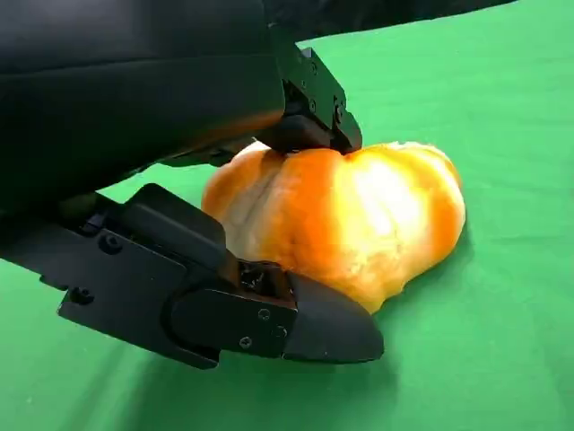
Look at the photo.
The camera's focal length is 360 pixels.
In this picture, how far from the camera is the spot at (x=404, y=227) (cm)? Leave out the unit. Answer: 12.3
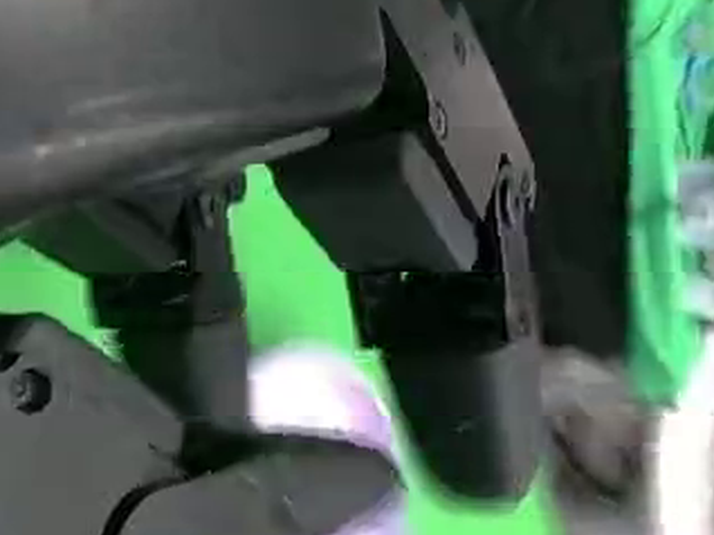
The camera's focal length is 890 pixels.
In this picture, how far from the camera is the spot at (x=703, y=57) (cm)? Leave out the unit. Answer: 98.3
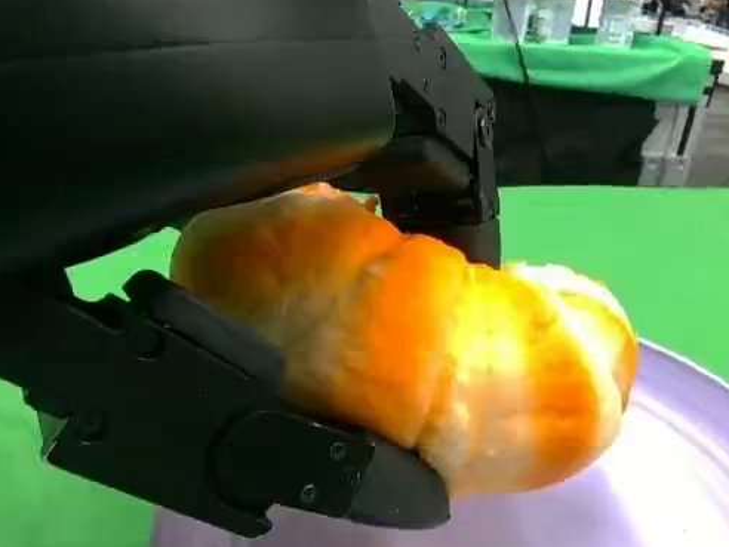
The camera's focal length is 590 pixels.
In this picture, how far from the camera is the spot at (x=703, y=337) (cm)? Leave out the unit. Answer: 28.8
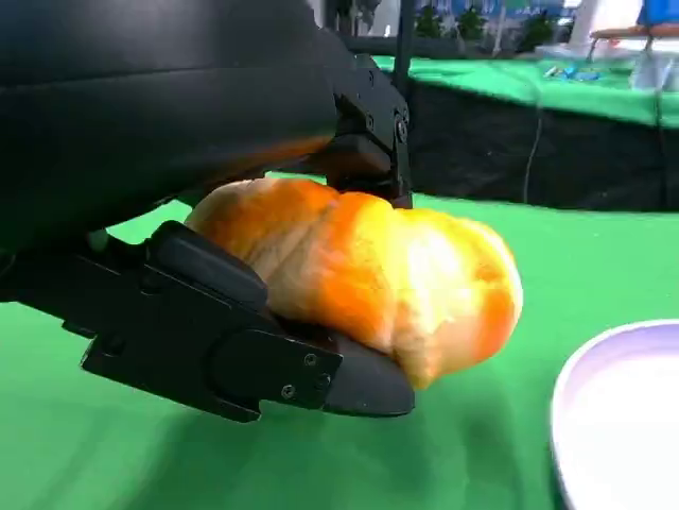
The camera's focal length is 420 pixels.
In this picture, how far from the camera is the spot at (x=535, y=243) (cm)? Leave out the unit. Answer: 37.2
